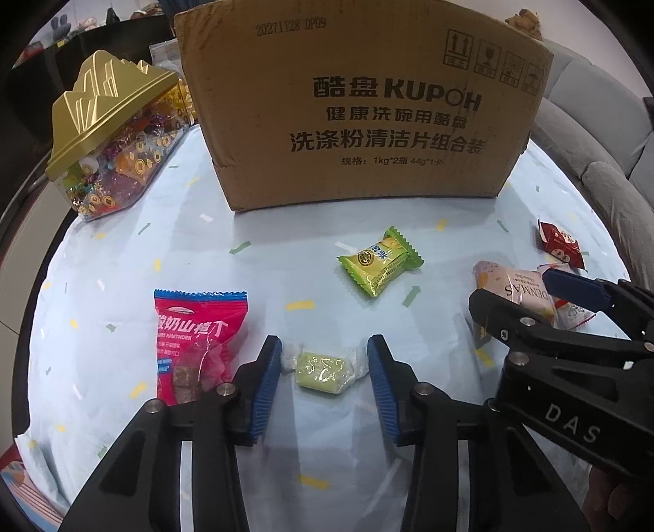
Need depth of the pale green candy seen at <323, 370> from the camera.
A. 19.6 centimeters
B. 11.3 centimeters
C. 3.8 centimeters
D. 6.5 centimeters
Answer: B
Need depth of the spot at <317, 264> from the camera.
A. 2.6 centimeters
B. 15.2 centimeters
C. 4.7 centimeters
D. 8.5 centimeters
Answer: B
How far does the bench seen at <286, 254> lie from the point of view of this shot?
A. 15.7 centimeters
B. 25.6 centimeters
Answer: A
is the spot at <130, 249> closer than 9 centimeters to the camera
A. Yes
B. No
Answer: B
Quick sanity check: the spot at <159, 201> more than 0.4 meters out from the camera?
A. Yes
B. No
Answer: B
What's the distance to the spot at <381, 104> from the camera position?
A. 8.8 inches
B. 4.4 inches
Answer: B
